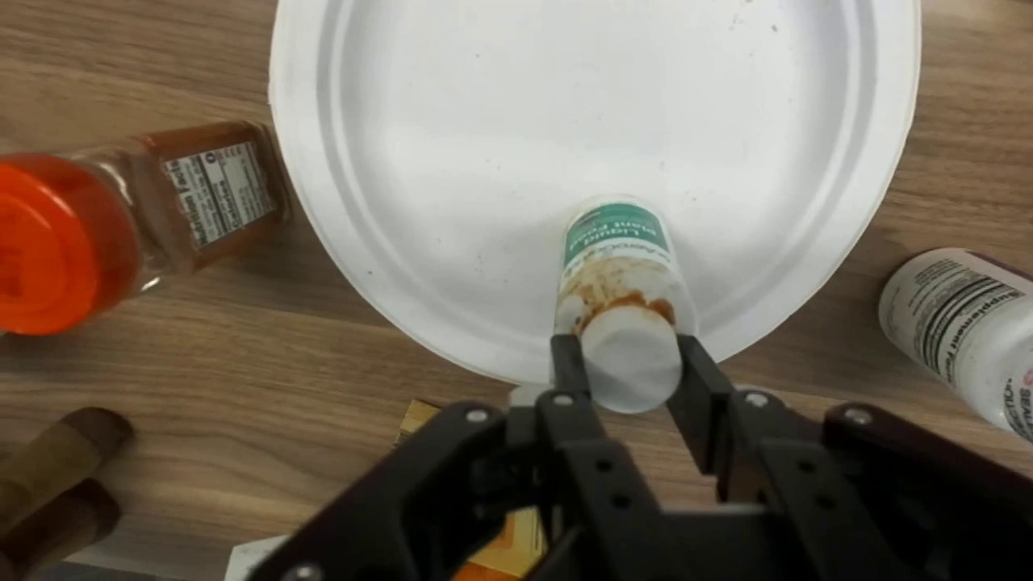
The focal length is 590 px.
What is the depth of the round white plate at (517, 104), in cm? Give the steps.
Physical size ≈ 21.3 cm
Opposite edges: (303, 206), (878, 206)
Size in pixels = 878 − 303 = 575 px
Distance from the camera = focal length × physical size ÷ size in pixels = 590 × 21.3 ÷ 575 = 21.9 cm
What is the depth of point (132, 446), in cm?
29.4
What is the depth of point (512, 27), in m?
0.214
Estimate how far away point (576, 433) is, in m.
0.113
